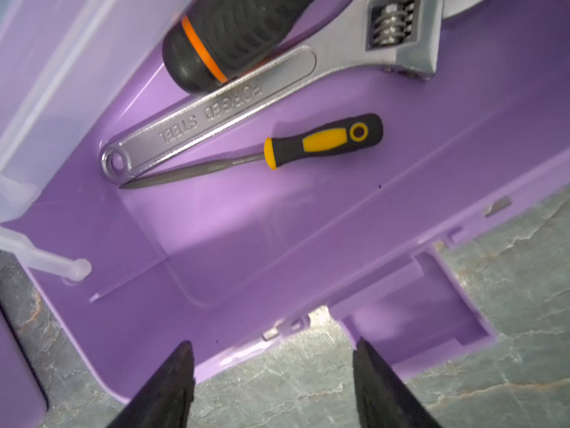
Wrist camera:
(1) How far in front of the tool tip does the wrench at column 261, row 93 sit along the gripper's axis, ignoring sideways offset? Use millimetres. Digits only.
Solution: 95
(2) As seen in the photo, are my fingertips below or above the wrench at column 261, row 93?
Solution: below
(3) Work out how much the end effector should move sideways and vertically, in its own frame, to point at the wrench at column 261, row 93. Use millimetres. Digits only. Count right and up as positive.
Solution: [-7, 78]
